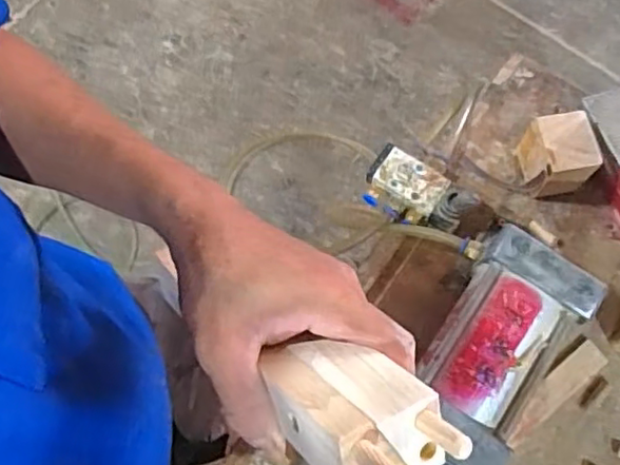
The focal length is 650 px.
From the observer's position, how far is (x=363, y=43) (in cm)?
159.1

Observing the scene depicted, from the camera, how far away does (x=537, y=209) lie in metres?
0.640

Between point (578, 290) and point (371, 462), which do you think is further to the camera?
point (578, 290)

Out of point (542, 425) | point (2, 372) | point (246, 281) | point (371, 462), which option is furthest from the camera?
point (542, 425)

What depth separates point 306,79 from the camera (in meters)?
1.564

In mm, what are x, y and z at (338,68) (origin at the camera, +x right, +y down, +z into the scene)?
(72, -405, 1563)

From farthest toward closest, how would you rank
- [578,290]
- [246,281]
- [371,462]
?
1. [578,290]
2. [246,281]
3. [371,462]

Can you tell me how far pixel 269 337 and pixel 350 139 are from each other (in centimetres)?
121.8

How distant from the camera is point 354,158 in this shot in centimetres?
149.6

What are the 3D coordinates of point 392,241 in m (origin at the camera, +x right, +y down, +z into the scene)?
(0.080, 0.007, 0.631)

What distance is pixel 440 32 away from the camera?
5.280ft

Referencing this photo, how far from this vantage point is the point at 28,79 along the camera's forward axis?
1.268ft

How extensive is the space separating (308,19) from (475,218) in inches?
44.57

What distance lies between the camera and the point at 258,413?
34.0 centimetres

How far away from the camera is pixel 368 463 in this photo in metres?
0.279

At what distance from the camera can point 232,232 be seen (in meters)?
0.354

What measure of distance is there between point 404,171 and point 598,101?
20.3cm

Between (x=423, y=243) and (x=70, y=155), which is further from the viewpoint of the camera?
(x=423, y=243)

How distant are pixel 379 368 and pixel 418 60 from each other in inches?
54.14

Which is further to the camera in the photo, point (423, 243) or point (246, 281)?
point (423, 243)

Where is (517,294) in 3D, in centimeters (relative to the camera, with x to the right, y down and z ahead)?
(16.6, 4.8, 52.5)

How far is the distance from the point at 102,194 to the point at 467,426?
1.020 feet

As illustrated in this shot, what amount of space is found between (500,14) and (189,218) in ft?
4.910
